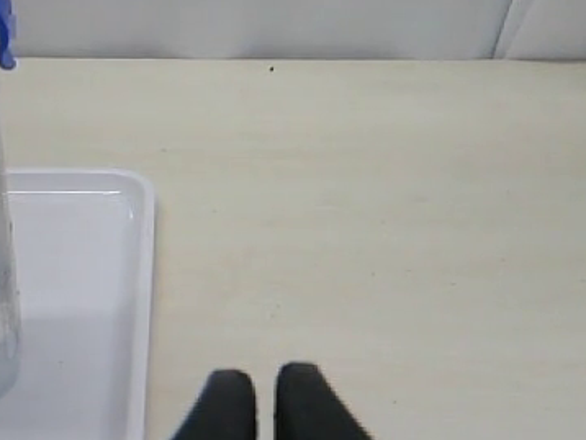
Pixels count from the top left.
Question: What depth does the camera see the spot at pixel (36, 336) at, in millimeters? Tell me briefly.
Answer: Roughly 402 mm from the viewpoint.

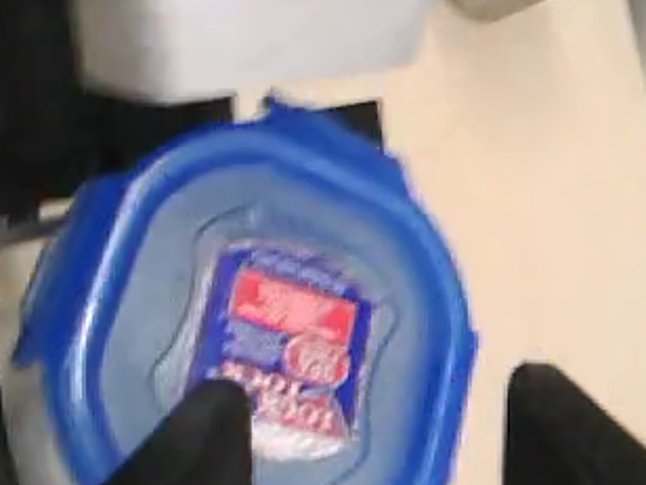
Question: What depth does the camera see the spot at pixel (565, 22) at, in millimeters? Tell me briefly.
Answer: Roughly 604 mm from the viewpoint.

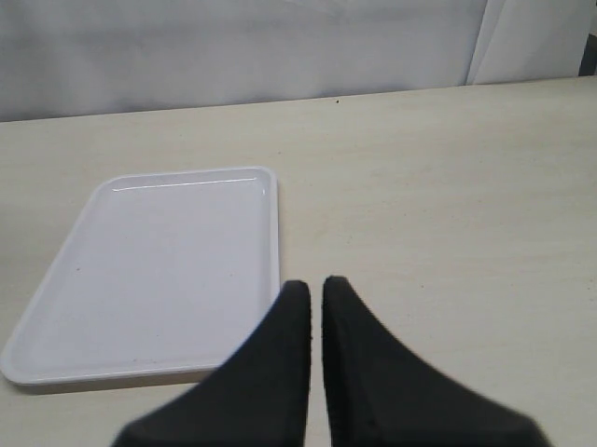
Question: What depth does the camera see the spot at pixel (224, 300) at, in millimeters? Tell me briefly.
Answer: Roughly 377 mm from the viewpoint.

